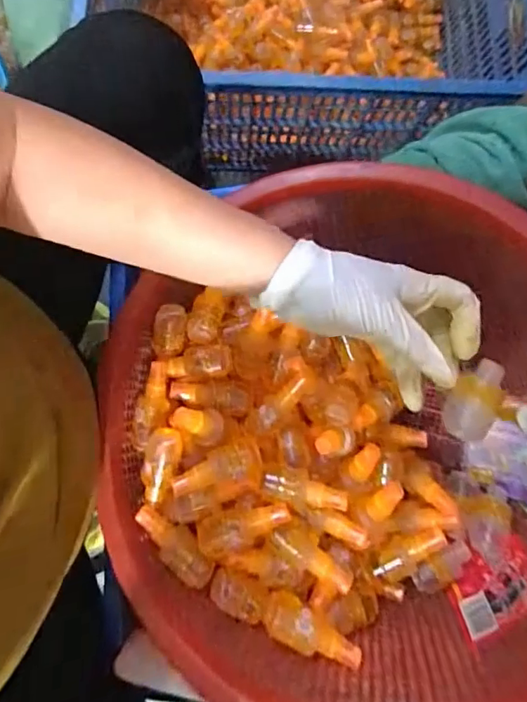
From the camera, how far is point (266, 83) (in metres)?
0.548

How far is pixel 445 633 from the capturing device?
1.580ft

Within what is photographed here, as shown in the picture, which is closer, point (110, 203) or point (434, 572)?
point (110, 203)

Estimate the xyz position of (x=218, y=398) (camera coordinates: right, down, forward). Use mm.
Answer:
(-43, 32, 483)

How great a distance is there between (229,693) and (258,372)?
22.8cm

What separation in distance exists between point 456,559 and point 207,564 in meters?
0.219

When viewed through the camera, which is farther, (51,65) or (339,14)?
(339,14)

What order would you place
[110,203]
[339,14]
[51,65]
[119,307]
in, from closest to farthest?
1. [110,203]
2. [51,65]
3. [119,307]
4. [339,14]

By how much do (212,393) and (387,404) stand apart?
0.170 meters

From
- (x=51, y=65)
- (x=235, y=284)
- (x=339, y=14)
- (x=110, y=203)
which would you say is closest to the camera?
(x=110, y=203)

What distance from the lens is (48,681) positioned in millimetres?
645

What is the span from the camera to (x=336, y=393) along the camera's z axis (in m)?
0.484

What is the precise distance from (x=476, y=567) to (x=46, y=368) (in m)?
0.411

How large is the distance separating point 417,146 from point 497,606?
1.277 ft

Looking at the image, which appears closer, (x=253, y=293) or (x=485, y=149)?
(x=253, y=293)

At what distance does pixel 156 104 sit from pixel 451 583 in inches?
20.05

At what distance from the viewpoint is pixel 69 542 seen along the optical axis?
41.3cm

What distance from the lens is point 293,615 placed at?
0.470m

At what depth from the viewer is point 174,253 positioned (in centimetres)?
33.2

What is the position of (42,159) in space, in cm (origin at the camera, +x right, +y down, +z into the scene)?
(-13.9, -12.2, 28.6)

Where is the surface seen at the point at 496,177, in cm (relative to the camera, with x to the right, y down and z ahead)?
(19.9, -15.4, 41.1)

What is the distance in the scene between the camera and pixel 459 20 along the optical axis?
780 mm

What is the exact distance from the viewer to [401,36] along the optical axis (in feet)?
2.614
